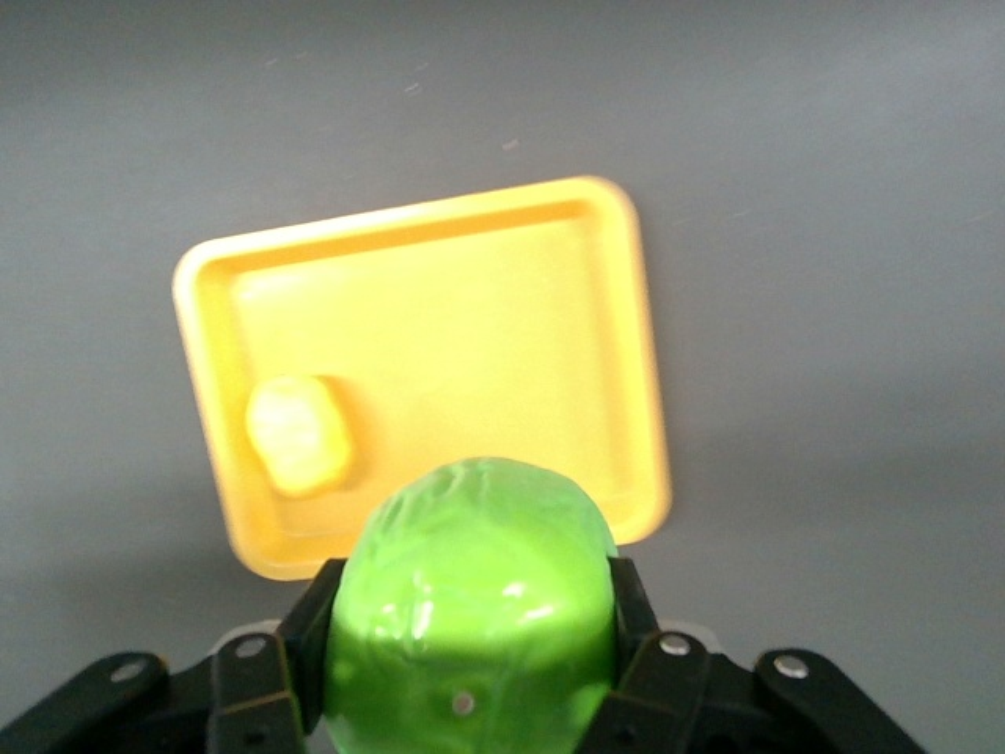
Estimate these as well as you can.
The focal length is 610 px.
<question>For a two-finger grasp, how wide is the potato located at x=299, y=431 in inches?</question>
<answer>about 2.6 inches</answer>
<question>checking depth order, the tray located at x=471, y=344 or the green apple located at x=471, y=605 nearer the camera?</question>
<answer>the green apple</answer>
<question>Between the green apple located at x=471, y=605 and the tray located at x=471, y=344, how far is it in inches?</question>
<answer>about 13.4 inches</answer>
